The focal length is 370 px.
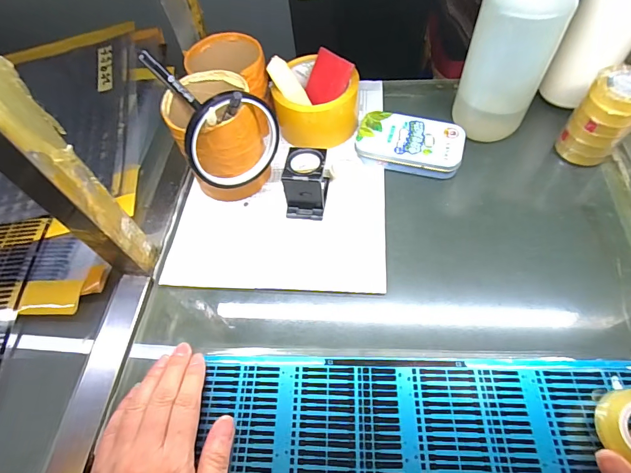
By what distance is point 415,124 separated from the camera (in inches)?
15.96

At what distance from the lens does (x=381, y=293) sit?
327 mm

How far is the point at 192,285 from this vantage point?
13.90 inches

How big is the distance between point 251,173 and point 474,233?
22.2cm

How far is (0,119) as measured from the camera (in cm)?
20.1

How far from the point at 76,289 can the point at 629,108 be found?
1.695ft

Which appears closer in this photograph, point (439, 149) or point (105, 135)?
point (439, 149)

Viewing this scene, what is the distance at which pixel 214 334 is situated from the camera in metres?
0.329

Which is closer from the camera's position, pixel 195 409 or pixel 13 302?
pixel 195 409

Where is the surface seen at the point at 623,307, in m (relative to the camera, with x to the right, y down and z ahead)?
(0.256, 0.059, 0.309)

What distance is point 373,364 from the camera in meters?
0.295

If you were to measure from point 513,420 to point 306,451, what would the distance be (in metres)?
0.151

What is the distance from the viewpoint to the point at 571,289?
0.319m

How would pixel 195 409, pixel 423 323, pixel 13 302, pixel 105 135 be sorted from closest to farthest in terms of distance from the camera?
pixel 195 409 < pixel 423 323 < pixel 13 302 < pixel 105 135

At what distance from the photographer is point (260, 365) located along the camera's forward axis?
0.993 feet

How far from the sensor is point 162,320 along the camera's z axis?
33.8 centimetres

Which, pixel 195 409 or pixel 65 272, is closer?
pixel 195 409

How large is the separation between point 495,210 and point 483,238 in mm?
37

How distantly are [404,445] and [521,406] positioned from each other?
0.296 feet

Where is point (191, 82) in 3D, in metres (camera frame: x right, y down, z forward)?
(-0.119, -0.147, 0.356)

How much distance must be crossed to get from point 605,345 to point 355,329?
197 mm

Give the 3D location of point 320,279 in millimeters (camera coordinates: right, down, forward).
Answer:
(4, 40, 342)

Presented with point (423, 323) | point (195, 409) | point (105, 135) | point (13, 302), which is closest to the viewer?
point (195, 409)
